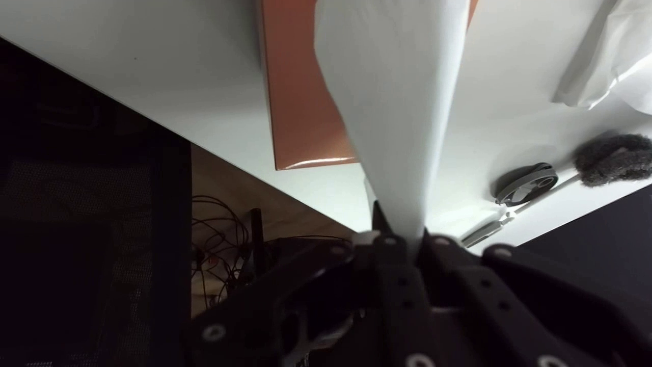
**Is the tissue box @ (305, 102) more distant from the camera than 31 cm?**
No.

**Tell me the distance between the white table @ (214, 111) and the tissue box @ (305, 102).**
Around 17.7 cm.

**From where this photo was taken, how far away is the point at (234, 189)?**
Around 157.3 cm.

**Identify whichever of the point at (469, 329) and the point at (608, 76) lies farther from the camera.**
The point at (608, 76).

